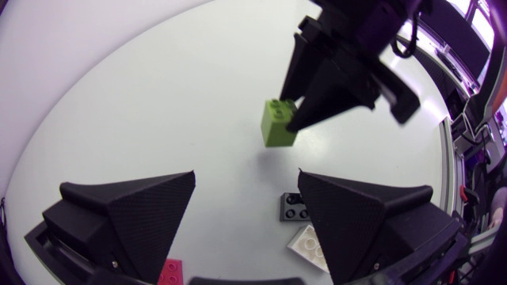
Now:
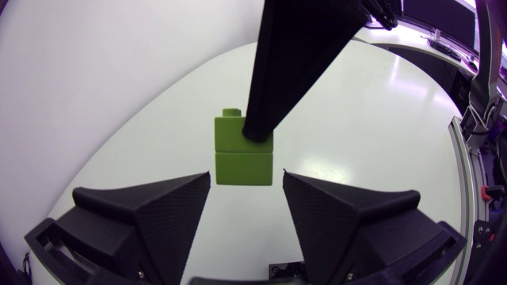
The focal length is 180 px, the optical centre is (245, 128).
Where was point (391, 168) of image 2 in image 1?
[390, 132]
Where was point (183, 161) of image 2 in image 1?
[191, 80]
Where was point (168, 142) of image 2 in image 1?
[174, 61]
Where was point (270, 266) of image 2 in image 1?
[285, 195]
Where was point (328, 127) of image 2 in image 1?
hidden
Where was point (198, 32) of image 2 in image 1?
out of view
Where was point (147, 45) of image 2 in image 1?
out of view
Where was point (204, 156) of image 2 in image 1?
[215, 78]
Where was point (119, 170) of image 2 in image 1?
[113, 88]
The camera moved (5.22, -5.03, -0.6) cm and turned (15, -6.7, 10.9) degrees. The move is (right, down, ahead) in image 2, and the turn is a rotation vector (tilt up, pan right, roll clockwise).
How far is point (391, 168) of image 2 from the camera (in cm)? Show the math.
Match in image 1: (390, 132)
Lens distortion: too large to triangulate
Depth by eye ≈ 22.0 cm
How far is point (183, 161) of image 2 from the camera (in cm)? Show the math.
Match in image 1: (191, 80)
Lens distortion: small
Without the rotation = (191, 80) rotated by (-15, 6.7, -10.9) degrees = (211, 137)
Shift in x = 211 − 183 = 28 px
Pixels from centre = 211 − 245 = -34 px
Depth = (focal length × move right − pixels from centre × move ahead) ÷ shift = (180 × 5.22 − (-34) × (-0.6)) ÷ 28 = (939.6 − 20.4) ÷ 28 = 919.2 ÷ 28 = 32.8 cm
